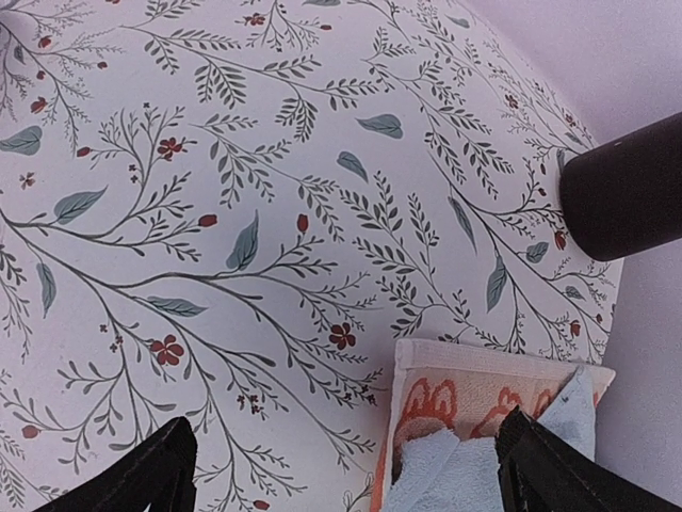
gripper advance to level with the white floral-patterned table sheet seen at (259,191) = 12.3 centimeters.
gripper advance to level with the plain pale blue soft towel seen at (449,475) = 4.0 centimeters.
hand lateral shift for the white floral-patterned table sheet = 4.5 centimeters left.
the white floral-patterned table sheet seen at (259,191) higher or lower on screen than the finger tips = Higher.
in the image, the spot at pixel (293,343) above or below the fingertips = Above.
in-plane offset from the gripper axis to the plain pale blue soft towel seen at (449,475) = 5.8 centimeters right / 9.7 centimeters down.
